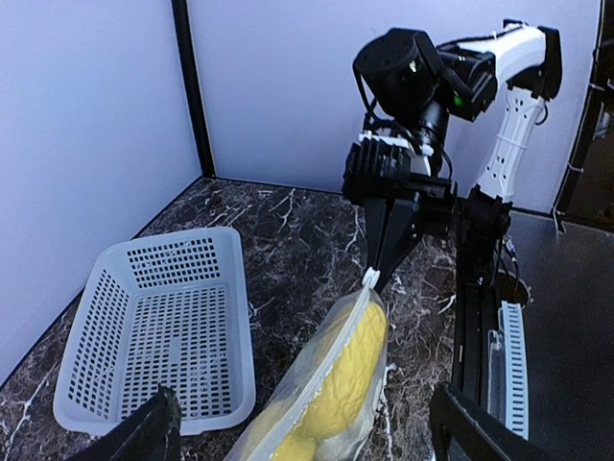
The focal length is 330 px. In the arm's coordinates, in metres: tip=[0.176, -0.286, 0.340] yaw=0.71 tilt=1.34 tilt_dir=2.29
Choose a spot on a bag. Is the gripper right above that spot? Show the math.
Bag: at (326, 384)
Spot straight below the gripper: below the picture
Gap right in the picture ≈ 0.009 m
Gap up in the picture ≈ 0.056 m
Picture right, in the arm's axes = (cos(yaw), sin(yaw)) = (cos(0.71), sin(0.71)) = (0.758, 0.652)
Picture up, in the arm's axes = (-sin(yaw), cos(yaw)) = (-0.652, 0.758)
Move = gap right × picture right + gap up × picture up = 0.009 × (0.758, 0.652) + 0.056 × (-0.652, 0.758) = (-0.030, 0.048) m
New position = tip + move = (0.176, -0.286) + (-0.030, 0.048) = (0.146, -0.238) m
Distance to move = √((-0.030)² + 0.048²) = 0.057 m
Lined up (within 0.02 m)? 0.057 ≥ 0.02, so no
